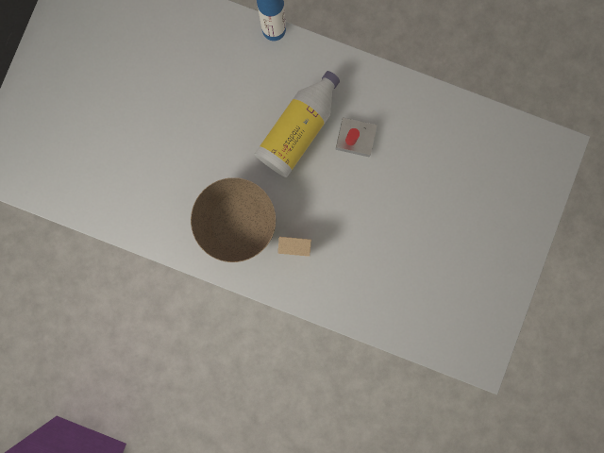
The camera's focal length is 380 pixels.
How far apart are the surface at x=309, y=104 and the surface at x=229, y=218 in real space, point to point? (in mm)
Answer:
Approx. 246 mm.
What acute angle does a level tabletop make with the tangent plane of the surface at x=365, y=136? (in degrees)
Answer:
Approx. 0 deg.
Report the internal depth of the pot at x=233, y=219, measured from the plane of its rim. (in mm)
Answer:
Approx. 71 mm.
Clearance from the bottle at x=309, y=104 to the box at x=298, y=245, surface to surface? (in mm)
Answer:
Approx. 106 mm.
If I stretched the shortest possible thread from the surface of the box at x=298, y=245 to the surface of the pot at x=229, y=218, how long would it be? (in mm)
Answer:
Approx. 11 mm.
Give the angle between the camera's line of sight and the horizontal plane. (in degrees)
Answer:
Approx. 88 deg.
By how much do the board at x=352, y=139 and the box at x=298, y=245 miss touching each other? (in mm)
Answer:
Approx. 173 mm.
